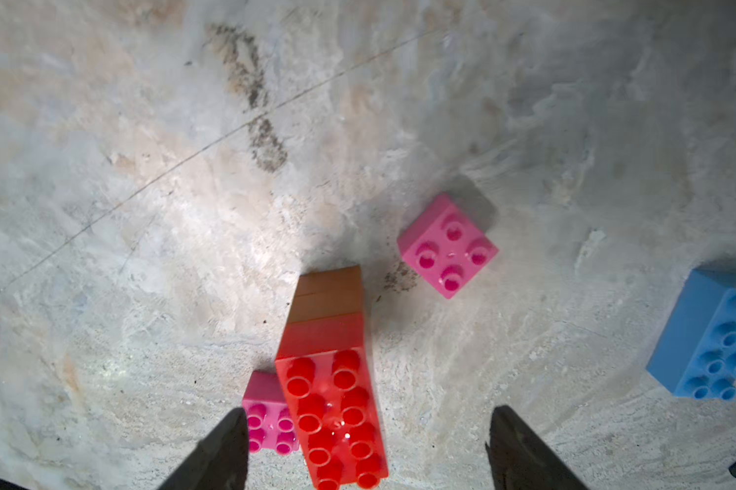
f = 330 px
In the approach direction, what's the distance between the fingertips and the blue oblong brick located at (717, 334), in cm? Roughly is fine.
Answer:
7 cm
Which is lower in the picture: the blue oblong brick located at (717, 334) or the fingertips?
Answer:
the fingertips
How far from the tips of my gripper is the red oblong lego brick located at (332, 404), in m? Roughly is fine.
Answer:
0.03 m
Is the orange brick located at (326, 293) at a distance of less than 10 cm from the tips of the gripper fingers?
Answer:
yes
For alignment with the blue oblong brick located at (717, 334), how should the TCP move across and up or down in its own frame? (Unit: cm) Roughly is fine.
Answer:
17 cm to the right; 3 cm down
